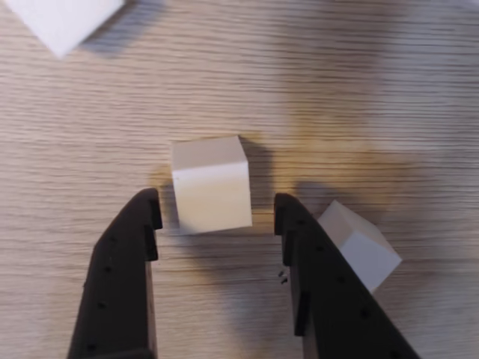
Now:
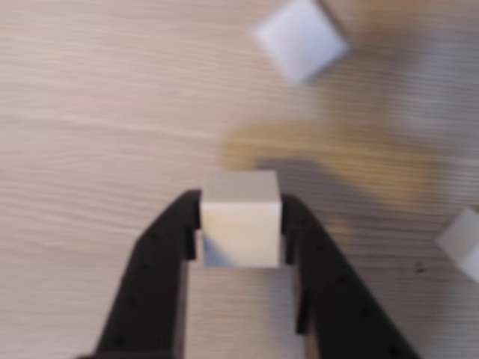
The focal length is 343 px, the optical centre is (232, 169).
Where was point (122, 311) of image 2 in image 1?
on the gripper
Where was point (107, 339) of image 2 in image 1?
on the gripper
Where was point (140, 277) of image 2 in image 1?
on the gripper
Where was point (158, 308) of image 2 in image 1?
on the gripper
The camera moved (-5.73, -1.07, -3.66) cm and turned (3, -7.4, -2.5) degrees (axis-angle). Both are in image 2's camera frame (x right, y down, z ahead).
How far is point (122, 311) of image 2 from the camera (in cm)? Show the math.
Same point in image 1: it moves with the camera, so can't triangulate
Depth ~ 7.1 cm
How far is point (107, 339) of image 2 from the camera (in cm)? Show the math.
Same point in image 1: it moves with the camera, so can't triangulate
Depth ~ 6.3 cm
